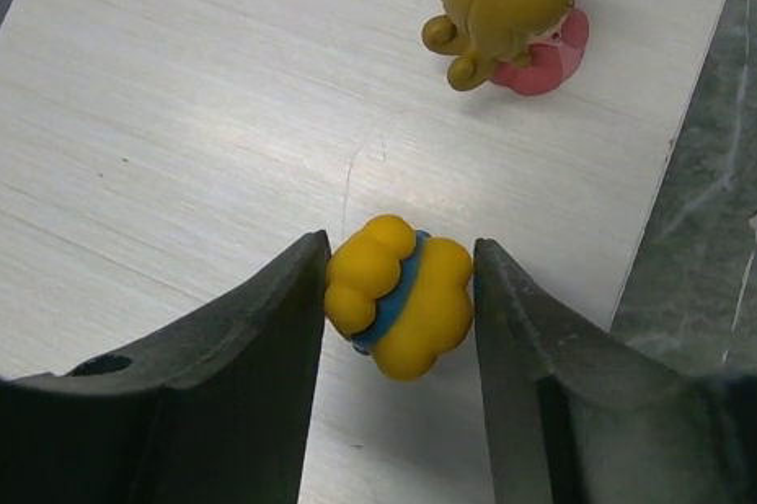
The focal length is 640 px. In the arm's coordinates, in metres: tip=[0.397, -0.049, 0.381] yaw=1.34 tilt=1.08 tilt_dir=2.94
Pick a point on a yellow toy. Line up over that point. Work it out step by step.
Yellow toy: at (398, 302)
Going straight down, the gripper lands at: (401, 248)
Error right in the picture ≈ 0.003 m
Error up in the picture ≈ -0.012 m
Picture right, in the arm's axes = (cos(yaw), sin(yaw)) = (cos(1.34), sin(1.34)) = (0.229, 0.973)
Picture up, in the arm's axes = (-sin(yaw), cos(yaw)) = (-0.973, 0.229)
Move = error right · picture right + error up · picture up = 0.003 · (0.229, 0.973) + (-0.012) · (-0.973, 0.229) = (0.012, 0.000) m
Goal = tip + move = (0.397, -0.049) + (0.012, 0.000) = (0.409, -0.049) m
Distance to move = √(0.012² + 0.000²) = 0.012 m
Lined up before moving (within 0.02 m)? 0.012 < 0.02, so yes
